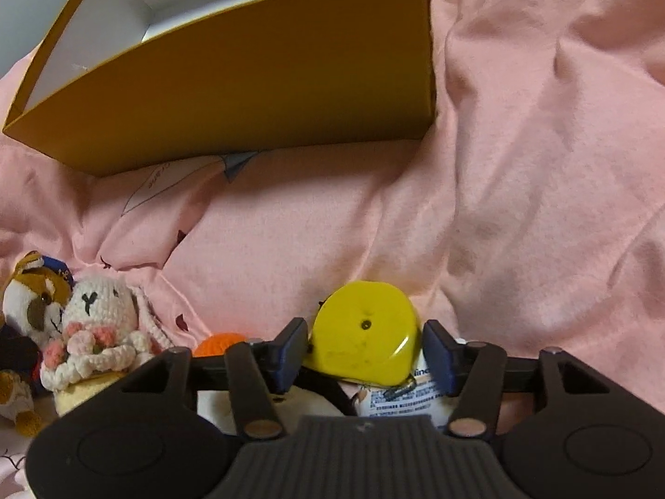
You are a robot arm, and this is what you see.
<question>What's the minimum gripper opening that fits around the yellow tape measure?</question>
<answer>4.2 cm.</answer>
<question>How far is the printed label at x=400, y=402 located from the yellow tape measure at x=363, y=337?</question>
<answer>2.8 cm.</answer>
